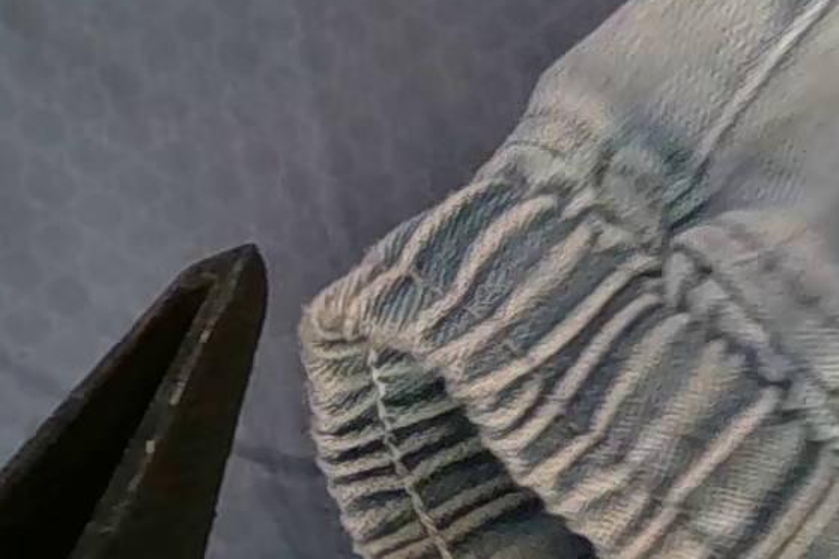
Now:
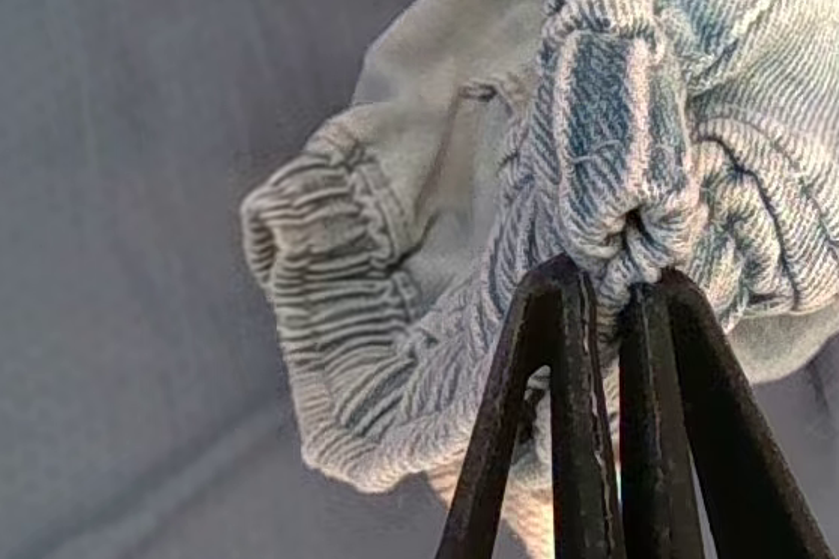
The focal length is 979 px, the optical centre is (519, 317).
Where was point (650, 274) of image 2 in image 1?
moved
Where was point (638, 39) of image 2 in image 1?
moved
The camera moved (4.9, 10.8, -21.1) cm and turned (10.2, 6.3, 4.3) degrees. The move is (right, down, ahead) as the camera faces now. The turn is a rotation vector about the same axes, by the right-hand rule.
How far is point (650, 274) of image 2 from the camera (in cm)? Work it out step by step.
In image 1: it moved, so can't triangulate
Estimated depth: about 12.6 cm
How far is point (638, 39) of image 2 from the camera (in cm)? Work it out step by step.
In image 1: it moved, so can't triangulate
Estimated depth: about 13.4 cm
